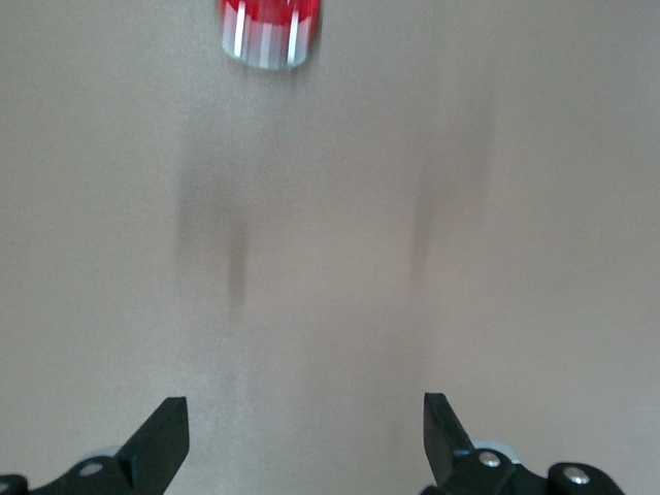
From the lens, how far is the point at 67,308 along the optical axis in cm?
19.7

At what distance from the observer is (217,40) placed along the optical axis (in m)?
0.19

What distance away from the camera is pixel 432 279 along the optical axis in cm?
22.3

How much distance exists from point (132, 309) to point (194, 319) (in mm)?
31

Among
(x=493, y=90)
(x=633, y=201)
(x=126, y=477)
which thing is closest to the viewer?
(x=126, y=477)

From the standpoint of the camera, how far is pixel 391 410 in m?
0.23

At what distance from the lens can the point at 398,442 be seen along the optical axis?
0.23 m

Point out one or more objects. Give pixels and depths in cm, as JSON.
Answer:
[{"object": "red beetle toy", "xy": [268, 32], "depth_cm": 19.4}]

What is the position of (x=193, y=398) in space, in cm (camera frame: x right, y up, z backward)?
(-7.4, -7.8, -21.2)

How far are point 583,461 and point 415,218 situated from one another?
7.67 inches

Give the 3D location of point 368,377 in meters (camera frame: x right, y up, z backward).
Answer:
(0.020, -0.071, -0.225)

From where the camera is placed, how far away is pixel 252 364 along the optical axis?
0.703 ft

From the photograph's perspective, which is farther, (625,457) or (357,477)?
(625,457)

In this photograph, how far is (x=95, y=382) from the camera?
8.00 inches

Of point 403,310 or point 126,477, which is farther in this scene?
point 403,310

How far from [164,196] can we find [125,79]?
0.06m

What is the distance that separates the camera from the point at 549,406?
0.804 feet

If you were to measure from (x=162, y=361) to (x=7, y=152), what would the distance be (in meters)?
0.12
